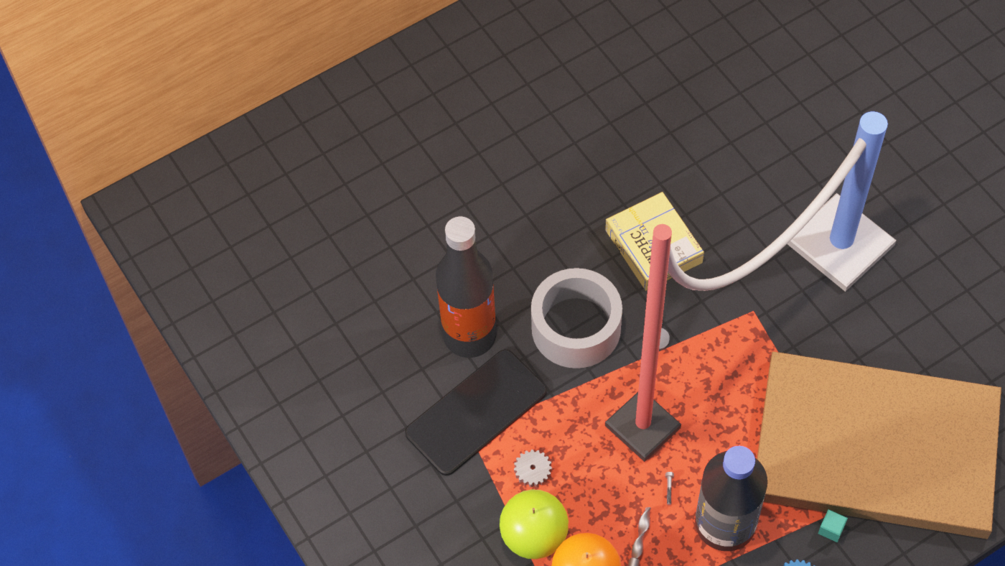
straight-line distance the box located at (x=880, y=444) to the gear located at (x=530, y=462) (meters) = 0.37
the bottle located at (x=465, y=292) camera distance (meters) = 1.88
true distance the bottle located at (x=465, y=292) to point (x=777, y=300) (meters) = 0.38
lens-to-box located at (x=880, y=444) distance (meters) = 1.92
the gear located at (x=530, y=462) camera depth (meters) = 1.93
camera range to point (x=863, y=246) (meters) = 2.04
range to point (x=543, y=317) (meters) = 1.97
